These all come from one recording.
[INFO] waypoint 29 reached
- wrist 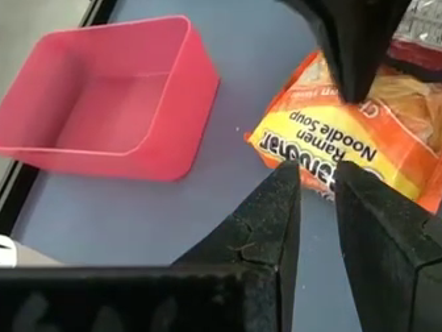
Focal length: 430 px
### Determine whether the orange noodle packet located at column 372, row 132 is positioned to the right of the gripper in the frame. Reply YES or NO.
YES.

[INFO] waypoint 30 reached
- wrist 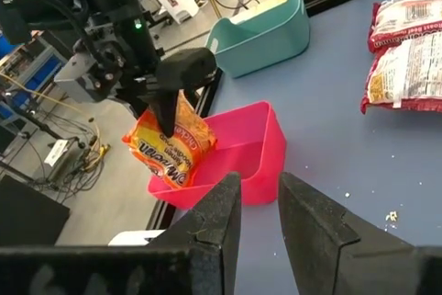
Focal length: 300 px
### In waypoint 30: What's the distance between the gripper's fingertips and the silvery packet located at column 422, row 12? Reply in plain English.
The straight-line distance between the gripper tips and the silvery packet located at column 422, row 12 is 40.5 cm.

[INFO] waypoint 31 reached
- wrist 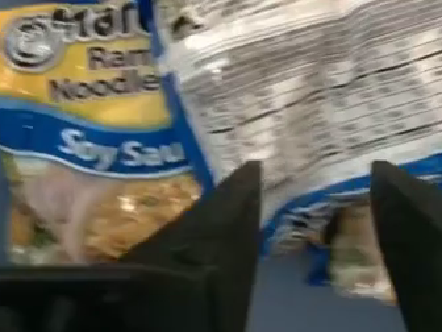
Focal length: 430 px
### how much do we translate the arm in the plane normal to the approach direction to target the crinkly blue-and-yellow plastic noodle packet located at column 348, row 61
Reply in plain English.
Aiming the tool tip at the crinkly blue-and-yellow plastic noodle packet located at column 348, row 61 without moving forward requires 1.2 cm to the right and 2.1 cm up.

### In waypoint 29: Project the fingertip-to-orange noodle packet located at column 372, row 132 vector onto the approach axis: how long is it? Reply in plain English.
Ignoring sideways offset, the orange noodle packet located at column 372, row 132 is ahead of the fingertips along the gripper's pointing direction by 13.9 cm.

